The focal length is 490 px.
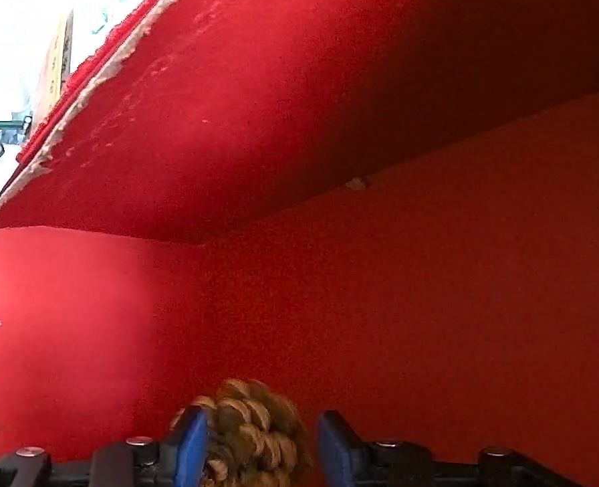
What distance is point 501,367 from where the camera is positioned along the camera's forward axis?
15.5cm

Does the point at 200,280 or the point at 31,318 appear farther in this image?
the point at 200,280

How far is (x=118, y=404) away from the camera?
208 mm

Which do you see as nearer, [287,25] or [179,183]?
[287,25]

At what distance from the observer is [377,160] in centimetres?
18.8

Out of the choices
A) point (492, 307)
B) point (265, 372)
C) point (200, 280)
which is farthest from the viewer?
point (200, 280)

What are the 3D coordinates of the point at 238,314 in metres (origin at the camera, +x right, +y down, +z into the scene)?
(-0.031, 0.036, 0.247)

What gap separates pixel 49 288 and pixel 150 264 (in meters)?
0.06

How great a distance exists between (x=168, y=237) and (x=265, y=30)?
15.8 cm

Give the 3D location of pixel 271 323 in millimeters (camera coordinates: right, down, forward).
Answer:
(-13, 37, 231)

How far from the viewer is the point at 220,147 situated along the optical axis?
0.16 meters

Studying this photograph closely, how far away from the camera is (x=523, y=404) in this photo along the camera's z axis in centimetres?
14.7

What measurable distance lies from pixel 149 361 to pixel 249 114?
139 millimetres

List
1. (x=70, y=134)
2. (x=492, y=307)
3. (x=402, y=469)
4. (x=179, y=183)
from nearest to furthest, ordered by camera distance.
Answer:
(x=402, y=469) < (x=70, y=134) < (x=492, y=307) < (x=179, y=183)

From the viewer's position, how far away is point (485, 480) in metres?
0.08

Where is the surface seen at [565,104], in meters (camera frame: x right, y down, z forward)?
(0.090, -0.049, 0.147)

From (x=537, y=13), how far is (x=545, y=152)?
0.06 metres

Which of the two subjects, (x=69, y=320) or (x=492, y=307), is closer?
(x=492, y=307)

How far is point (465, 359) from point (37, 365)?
0.17 metres

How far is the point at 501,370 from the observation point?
6.08 inches

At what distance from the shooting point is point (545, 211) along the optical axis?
0.15 m

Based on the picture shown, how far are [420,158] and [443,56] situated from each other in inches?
2.52

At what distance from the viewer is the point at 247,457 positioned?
0.438 ft
